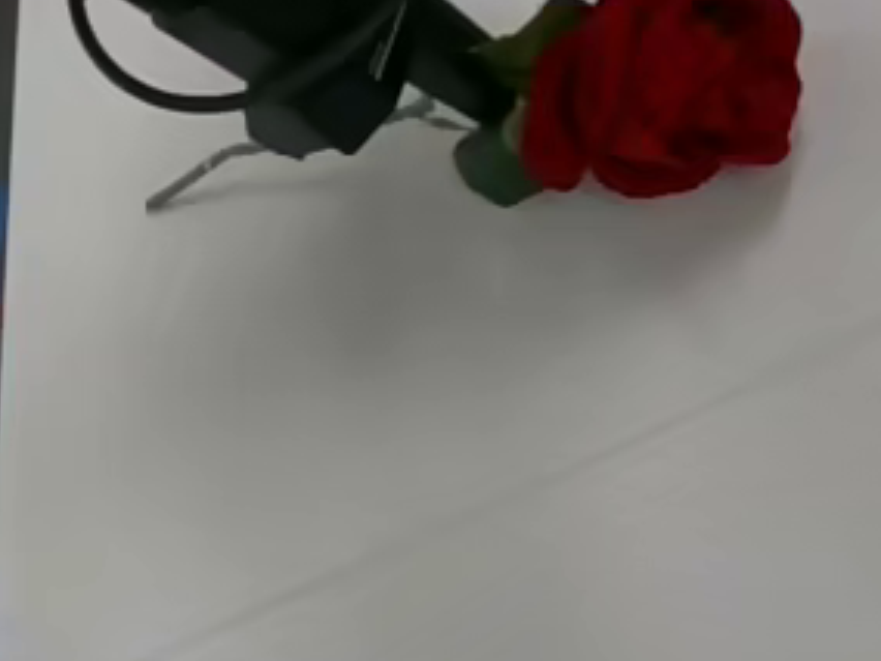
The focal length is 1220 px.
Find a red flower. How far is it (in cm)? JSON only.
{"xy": [696, 69], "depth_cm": 37.6}
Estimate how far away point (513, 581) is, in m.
0.367
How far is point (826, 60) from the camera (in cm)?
40.1
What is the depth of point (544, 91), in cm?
39.5
